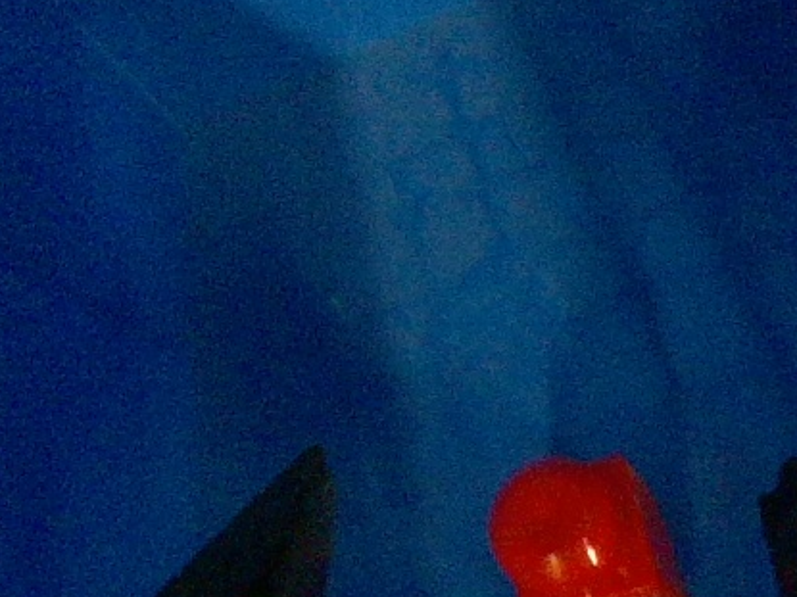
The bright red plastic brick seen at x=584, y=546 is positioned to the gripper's right.
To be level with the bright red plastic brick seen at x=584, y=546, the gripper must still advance 0.034m.
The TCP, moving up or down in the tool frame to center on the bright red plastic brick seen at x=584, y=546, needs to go 0.051m down.
